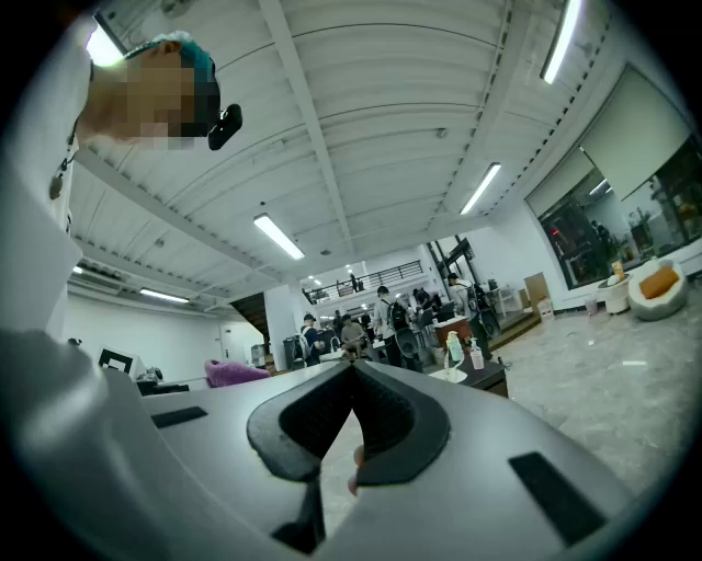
Q1. What's the additional depth of point (206, 272) compared with point (365, 185)?
A1. 0.68 meters

Q2. Which one is more in the foreground, point (483, 180) or point (495, 256)?
A2. point (483, 180)

Q3. depth check: point (230, 168) beyond point (472, 187)?
A3. no

Q4. What is the distance between the camera and point (432, 270)?
A4. 4.61 meters

